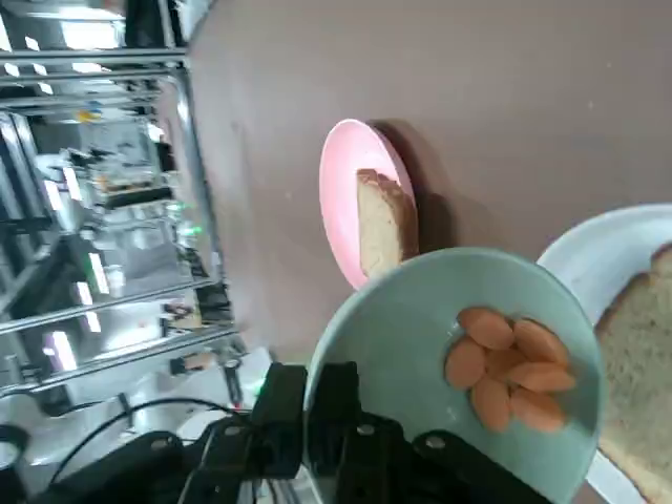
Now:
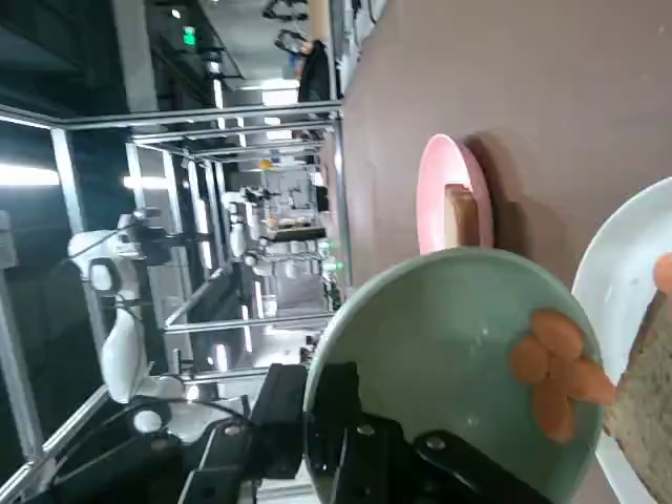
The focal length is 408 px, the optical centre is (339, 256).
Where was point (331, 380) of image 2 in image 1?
on the gripper
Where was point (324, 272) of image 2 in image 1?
[181, 238]
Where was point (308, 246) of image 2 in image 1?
[154, 210]
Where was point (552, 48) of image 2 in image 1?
[485, 55]
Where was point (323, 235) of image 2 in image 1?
[170, 196]
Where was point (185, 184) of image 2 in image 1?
out of view
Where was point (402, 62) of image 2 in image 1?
[280, 24]
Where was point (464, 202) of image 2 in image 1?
[400, 199]
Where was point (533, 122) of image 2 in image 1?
[462, 122]
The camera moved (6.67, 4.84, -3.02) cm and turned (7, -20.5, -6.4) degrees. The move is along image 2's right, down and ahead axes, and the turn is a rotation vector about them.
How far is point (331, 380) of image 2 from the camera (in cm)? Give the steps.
Match in image 1: it moves with the camera, so can't triangulate
Estimated depth ≈ 12.9 cm
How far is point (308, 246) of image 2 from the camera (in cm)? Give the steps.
Match in image 1: (154, 210)
Lens distortion: small
Without the rotation = (154, 210) rotated by (-7, 20.5, 6.4) degrees = (315, 252)
Disparity in x = 315 - 308 = 7 px, too small to triangulate
Estimated depth ≈ 420.1 cm
